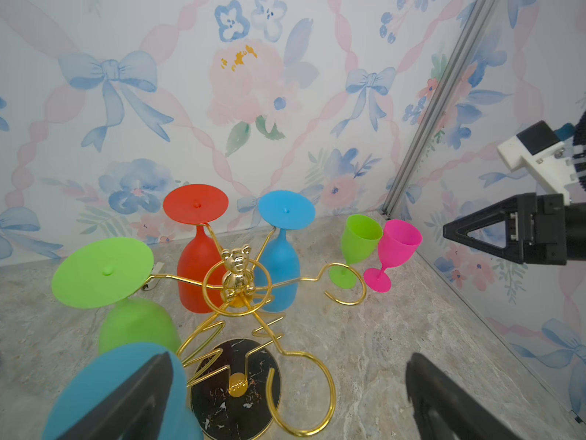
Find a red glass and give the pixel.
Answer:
(197,262)

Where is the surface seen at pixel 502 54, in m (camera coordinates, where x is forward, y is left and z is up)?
(0.601, -0.493, 0.364)

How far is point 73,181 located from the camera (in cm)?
50.2

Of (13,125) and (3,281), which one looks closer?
(13,125)

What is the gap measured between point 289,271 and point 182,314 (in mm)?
295

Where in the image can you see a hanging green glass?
(103, 272)

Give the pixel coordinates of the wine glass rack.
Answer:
[236,268]

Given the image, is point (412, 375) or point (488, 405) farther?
point (488, 405)

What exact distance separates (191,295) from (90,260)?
0.506ft

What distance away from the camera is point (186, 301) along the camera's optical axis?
36.5 cm

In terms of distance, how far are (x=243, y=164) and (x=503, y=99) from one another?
2.122 feet

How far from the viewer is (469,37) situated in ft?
2.098

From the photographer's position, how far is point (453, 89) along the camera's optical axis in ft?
2.311

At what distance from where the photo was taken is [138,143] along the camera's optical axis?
1.677 ft

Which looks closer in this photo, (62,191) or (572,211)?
(572,211)

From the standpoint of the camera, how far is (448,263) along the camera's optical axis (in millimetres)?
775

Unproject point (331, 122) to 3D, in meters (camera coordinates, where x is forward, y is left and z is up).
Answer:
(0.662, -0.101, 0.241)

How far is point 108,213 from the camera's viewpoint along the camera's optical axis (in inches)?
22.30

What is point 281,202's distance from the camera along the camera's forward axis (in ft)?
1.092

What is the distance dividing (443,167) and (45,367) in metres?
1.020
